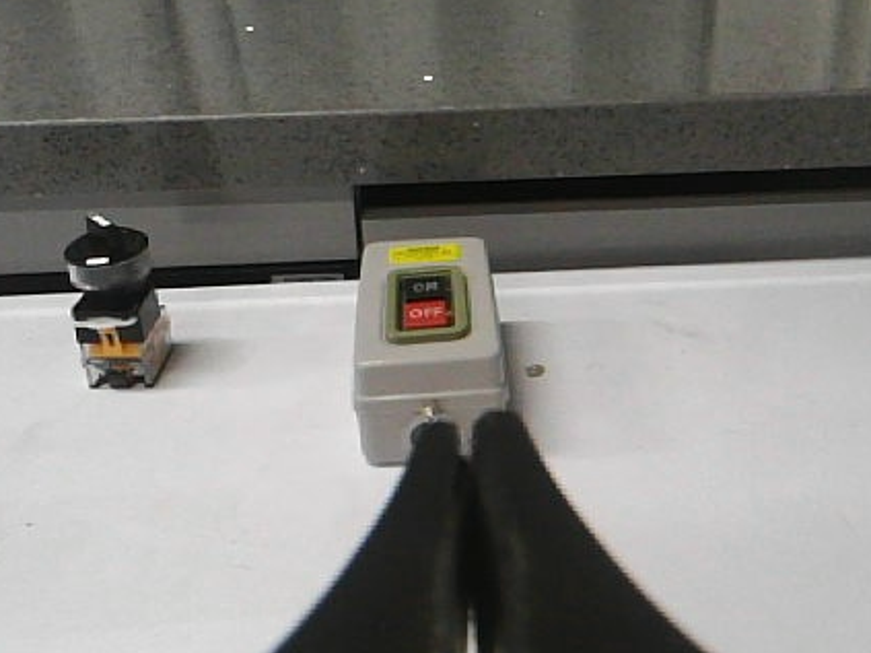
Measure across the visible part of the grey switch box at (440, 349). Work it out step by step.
Actual size ≈ 5.7 cm
Edges: (353, 356), (503, 344)
Size in pixels = √((503 - 353)² + (356 - 344)²) = 150 px
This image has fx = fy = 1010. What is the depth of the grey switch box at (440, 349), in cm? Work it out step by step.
Distance from the camera = focal length · actual size / size in pixels = 1010 · 5.7 / 150 = 38.4 cm
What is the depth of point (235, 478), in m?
0.397
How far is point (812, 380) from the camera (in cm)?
44.4
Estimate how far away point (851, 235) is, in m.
0.542
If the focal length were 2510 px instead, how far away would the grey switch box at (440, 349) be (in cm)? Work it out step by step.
Distance from the camera = focal length · actual size / size in pixels = 2510 · 5.7 / 150 = 95.4 cm
